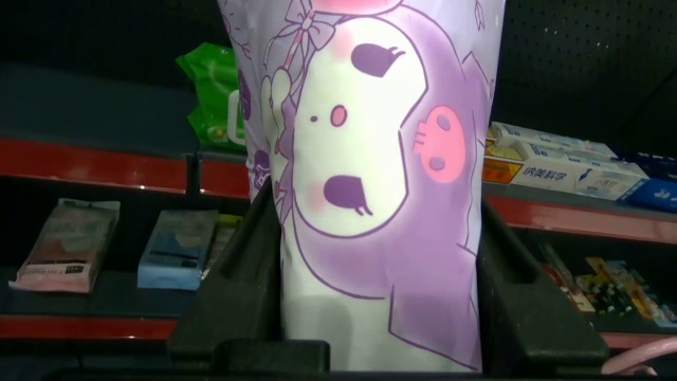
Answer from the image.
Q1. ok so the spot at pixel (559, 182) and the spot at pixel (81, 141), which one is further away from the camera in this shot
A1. the spot at pixel (559, 182)

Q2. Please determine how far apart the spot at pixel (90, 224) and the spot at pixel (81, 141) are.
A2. roughly 44.8 cm

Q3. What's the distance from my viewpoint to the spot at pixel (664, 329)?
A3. roughly 92.8 cm

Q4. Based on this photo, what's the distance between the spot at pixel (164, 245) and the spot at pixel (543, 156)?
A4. roughly 70.9 cm

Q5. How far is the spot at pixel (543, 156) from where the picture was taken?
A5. roughly 47.9 cm

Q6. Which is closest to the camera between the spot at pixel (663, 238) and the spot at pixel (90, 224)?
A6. the spot at pixel (663, 238)

